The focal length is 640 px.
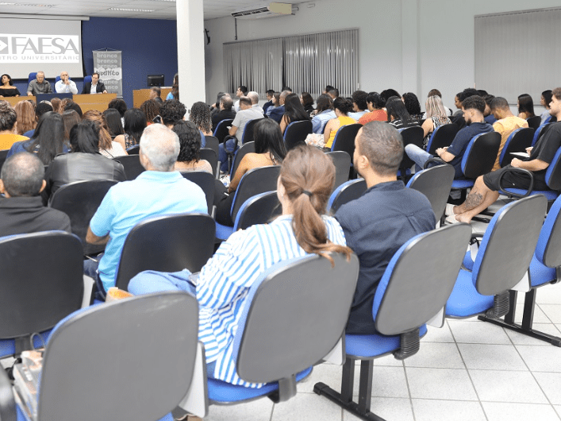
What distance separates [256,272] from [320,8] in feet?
45.2

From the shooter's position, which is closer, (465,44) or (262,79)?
(465,44)

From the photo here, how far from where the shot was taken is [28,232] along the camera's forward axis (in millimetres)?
2523

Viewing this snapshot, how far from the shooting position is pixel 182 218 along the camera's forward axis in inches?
103

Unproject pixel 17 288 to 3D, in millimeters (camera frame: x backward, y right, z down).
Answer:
(-2301, -966, 288)

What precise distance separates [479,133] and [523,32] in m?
5.95

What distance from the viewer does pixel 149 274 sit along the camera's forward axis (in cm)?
226

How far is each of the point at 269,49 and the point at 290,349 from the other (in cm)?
1511

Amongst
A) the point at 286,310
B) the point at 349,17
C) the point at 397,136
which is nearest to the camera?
the point at 286,310

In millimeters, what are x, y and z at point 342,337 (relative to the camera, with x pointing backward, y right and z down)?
(-2251, 216, 444)

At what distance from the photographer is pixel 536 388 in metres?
3.01

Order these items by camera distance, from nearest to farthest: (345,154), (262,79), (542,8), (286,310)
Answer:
(286,310) → (345,154) → (542,8) → (262,79)

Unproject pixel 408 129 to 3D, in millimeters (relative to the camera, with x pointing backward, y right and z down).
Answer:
(-6604, 1303, -832)

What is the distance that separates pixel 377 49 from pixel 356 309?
11975mm

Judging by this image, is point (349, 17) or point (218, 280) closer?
point (218, 280)

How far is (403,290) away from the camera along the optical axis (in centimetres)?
224

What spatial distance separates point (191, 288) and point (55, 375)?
0.82 m

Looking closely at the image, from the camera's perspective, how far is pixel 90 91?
1424cm

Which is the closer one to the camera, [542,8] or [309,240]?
[309,240]

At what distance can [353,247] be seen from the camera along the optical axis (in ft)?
7.73

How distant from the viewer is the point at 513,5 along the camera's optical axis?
437 inches

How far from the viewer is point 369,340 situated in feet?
7.94

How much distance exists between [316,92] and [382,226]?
13.3 metres
